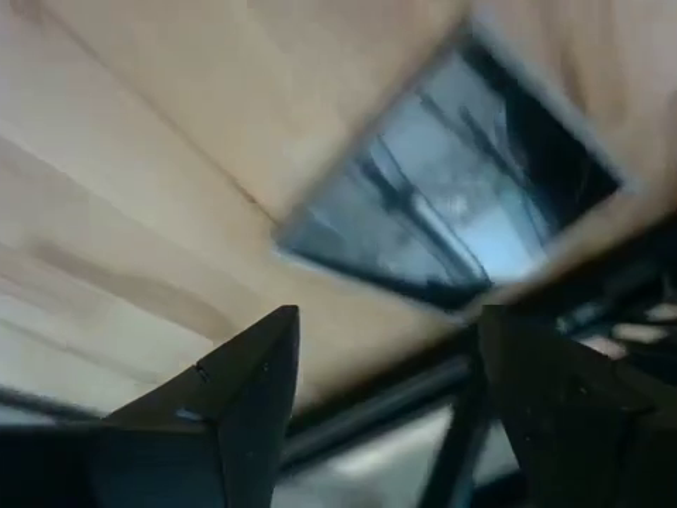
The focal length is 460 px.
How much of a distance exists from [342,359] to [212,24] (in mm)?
232

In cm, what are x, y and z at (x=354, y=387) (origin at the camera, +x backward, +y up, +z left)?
(-35.3, -10.2, -1.3)

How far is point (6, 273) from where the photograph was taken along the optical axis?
20.7 cm

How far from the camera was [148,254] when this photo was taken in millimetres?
217

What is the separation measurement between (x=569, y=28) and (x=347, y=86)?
0.093m

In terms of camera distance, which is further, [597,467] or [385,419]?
[385,419]

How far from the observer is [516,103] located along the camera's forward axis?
198 millimetres

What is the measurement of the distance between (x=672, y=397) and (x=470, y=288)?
9.20 inches

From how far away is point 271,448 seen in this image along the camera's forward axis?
0.274ft

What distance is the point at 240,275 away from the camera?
0.243 m

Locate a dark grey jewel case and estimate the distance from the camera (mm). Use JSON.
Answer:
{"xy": [452, 175], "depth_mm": 221}

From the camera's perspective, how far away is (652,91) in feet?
0.687

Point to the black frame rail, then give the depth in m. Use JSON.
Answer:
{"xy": [402, 402], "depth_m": 0.329}

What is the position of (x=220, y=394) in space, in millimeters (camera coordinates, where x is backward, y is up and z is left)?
(-66, -20, 17)

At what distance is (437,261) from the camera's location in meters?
0.268

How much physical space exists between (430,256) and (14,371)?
23.7 centimetres

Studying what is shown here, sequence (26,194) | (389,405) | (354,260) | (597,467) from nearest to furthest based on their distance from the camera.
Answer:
(597,467) < (26,194) < (354,260) < (389,405)

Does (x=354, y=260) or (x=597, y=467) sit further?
(x=354, y=260)

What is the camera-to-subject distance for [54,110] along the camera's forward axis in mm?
158
